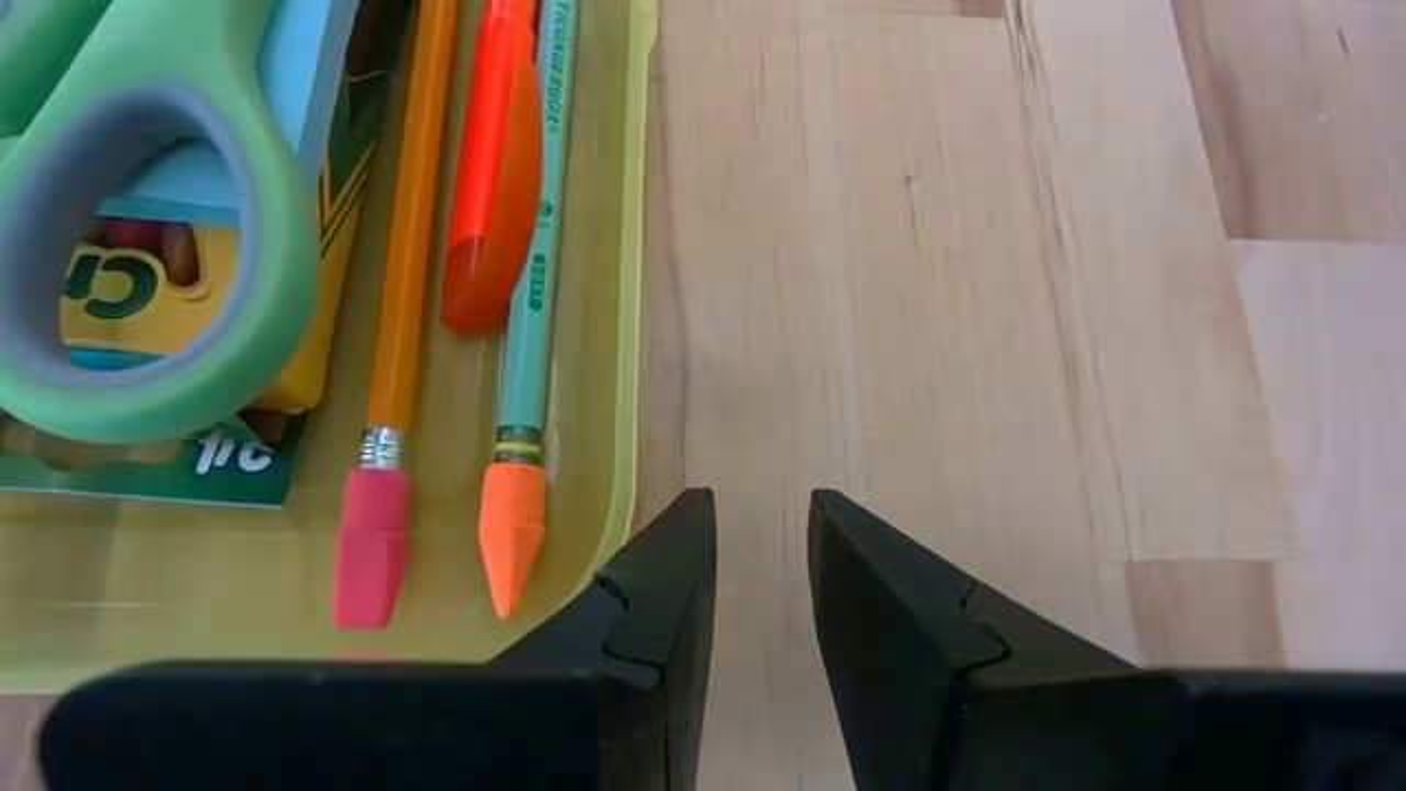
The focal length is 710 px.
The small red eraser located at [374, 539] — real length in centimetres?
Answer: It's about 2.4 cm long.
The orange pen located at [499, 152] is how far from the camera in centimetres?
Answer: About 12.2 cm from the camera.
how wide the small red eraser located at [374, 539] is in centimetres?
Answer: 1.0 cm
